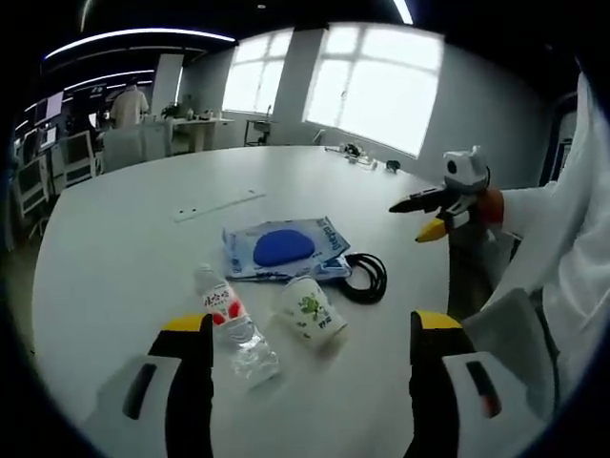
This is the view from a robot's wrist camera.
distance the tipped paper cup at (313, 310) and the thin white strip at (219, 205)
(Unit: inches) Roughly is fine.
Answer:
roughly 15 inches
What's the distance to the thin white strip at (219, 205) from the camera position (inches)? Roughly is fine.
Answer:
roughly 19 inches
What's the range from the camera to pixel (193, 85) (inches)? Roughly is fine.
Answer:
roughly 156 inches
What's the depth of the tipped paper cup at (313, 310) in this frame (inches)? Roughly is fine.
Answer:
roughly 9 inches
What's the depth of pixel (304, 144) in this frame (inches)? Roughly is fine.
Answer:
roughly 111 inches
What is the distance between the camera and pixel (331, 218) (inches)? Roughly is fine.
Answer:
roughly 22 inches
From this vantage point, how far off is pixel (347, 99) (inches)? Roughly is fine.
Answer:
roughly 89 inches
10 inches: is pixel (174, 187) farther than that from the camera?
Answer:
yes
